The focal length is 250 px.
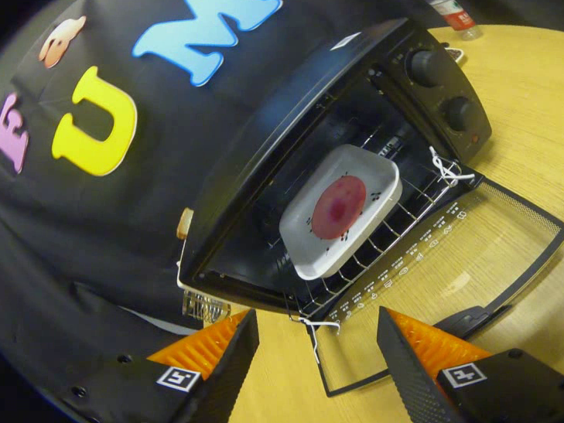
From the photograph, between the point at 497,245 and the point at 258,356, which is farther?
the point at 258,356

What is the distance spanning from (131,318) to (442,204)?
3.171 ft

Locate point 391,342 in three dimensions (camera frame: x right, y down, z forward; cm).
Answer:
(5.5, 7.9, 10.7)

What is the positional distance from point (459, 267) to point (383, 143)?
20.3 centimetres

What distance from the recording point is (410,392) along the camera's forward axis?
6.7 cm

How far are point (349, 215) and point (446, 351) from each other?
17.7cm

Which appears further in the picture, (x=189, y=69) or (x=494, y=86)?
(x=189, y=69)

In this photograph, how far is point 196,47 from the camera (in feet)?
1.59

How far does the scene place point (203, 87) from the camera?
54.4 centimetres

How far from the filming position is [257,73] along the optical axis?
54.0 cm

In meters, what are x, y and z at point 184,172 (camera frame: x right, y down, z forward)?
(-0.267, -0.121, 0.646)

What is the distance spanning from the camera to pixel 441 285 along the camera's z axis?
192 mm

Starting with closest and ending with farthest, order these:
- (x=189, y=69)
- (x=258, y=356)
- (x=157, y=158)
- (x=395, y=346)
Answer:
(x=395, y=346) → (x=258, y=356) → (x=189, y=69) → (x=157, y=158)

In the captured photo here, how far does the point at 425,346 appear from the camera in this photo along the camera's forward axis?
3.48 inches

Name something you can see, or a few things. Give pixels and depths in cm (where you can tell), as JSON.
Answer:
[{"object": "wire rack", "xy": [395, 226]}, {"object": "black toaster oven", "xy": [314, 105], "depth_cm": 15.8}, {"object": "plastic bottle", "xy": [445, 5]}, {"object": "white rectangular dish", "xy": [326, 256], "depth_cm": 23.9}]

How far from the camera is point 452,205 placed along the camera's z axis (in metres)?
0.22

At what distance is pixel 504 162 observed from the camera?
0.602 feet

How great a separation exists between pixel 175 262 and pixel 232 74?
26.01 inches
